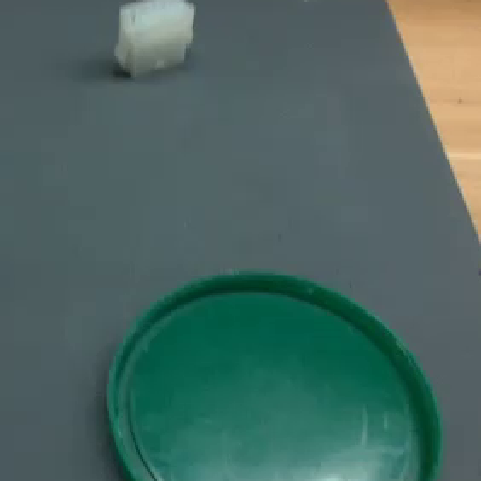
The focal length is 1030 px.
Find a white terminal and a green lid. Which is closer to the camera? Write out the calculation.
White terminal: pixel (154, 34), depth ≈ 36.5 cm
Green lid: pixel (272, 418), depth ≈ 27.5 cm
Depths: 27.5 < 36.5
Closer to the camera: green lid
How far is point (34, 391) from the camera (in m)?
0.279
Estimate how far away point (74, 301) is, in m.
0.301
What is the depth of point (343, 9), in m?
0.414
